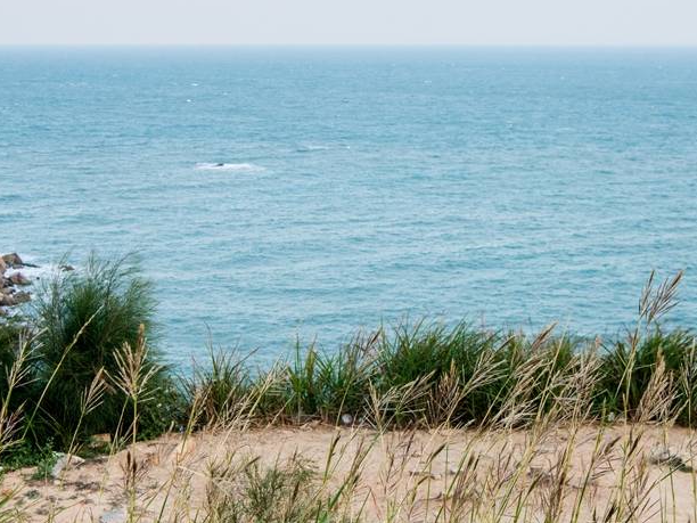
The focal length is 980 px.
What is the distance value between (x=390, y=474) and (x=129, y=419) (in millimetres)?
6187

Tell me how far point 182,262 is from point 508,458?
107 feet

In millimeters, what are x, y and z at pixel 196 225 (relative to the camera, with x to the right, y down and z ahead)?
(-6504, -1558, 42012)

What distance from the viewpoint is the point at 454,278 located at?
111ft

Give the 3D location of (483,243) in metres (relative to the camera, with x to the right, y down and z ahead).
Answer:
(5.43, -0.73, 39.70)

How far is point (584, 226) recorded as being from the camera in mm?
43415

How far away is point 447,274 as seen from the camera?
3458 cm

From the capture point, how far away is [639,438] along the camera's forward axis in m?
3.01

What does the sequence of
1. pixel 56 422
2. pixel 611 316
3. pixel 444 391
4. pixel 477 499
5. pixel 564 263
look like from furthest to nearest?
pixel 564 263
pixel 611 316
pixel 56 422
pixel 444 391
pixel 477 499

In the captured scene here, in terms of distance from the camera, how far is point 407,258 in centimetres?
3684

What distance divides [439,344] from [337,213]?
1438 inches

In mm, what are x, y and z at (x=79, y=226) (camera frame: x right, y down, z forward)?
(-11179, -1465, 40702)

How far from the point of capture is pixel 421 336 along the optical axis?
987 centimetres

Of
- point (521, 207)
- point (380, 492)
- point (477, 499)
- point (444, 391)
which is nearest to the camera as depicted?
point (477, 499)

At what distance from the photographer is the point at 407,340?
936 centimetres

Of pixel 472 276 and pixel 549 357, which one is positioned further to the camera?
pixel 472 276

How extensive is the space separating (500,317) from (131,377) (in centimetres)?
2532

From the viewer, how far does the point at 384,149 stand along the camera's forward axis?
232ft

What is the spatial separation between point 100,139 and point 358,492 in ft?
242

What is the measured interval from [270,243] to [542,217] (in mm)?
13984

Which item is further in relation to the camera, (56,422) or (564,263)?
(564,263)

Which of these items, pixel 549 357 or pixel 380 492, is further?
pixel 549 357

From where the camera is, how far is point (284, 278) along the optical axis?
3291 cm
